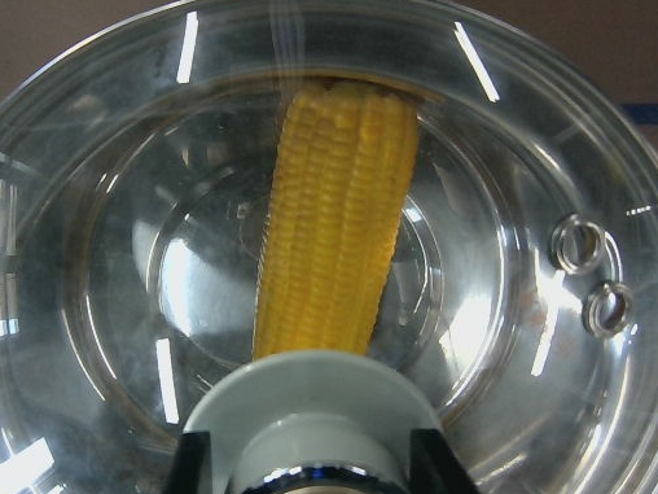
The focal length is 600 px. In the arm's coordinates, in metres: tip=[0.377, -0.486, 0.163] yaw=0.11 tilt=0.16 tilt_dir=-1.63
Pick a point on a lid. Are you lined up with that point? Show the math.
Lid: at (78, 292)
Where the gripper would land: (301, 348)
Gap right in the image: about -0.087 m
Gap up in the image: about 0.020 m
Image right, in the arm's axes = (cos(yaw), sin(yaw)) = (cos(0.11), sin(0.11)) = (0.994, 0.110)
Image up, in the arm's axes = (-sin(yaw), cos(yaw)) = (-0.110, 0.994)
Move = gap right * image right + gap up * image up = -0.087 * (0.994, 0.110) + 0.020 * (-0.110, 0.994) = (-0.089, 0.010) m
Goal = tip + move = (0.377, -0.486) + (-0.089, 0.010) = (0.288, -0.476) m
Length of the move = sqrt((-0.089)^2 + 0.010^2) = 0.090 m
Lined up (within 0.02 m)? 0.090 >= 0.02, so no
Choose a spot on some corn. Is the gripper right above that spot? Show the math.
Corn: at (349, 139)
Where the gripper would land: (301, 348)
Gap right in the image: about 0.017 m
Gap up in the image: about 0.079 m
Image right, in the arm's axes = (cos(yaw), sin(yaw)) = (cos(0.11), sin(0.11)) = (0.994, 0.110)
Image up, in the arm's axes = (-sin(yaw), cos(yaw)) = (-0.110, 0.994)
Move = gap right * image right + gap up * image up = 0.017 * (0.994, 0.110) + 0.079 * (-0.110, 0.994) = (0.008, 0.080) m
Goal = tip + move = (0.377, -0.486) + (0.008, 0.080) = (0.385, -0.406) m
Length of the move = sqrt(0.008^2 + 0.080^2) = 0.080 m
Lined up (within 0.02 m)? 0.080 >= 0.02, so no
